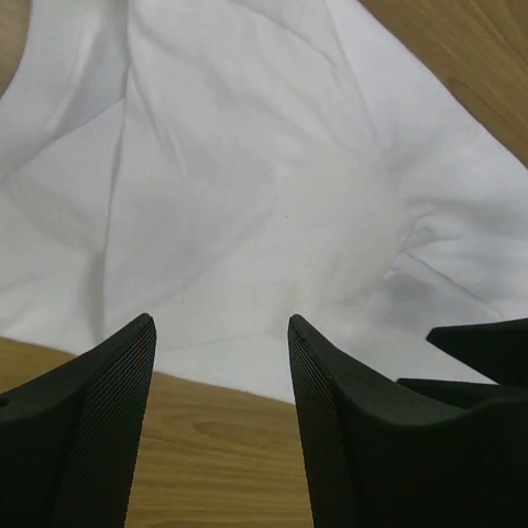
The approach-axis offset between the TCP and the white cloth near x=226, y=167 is 11.8cm.
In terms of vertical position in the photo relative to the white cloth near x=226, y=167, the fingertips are further down.
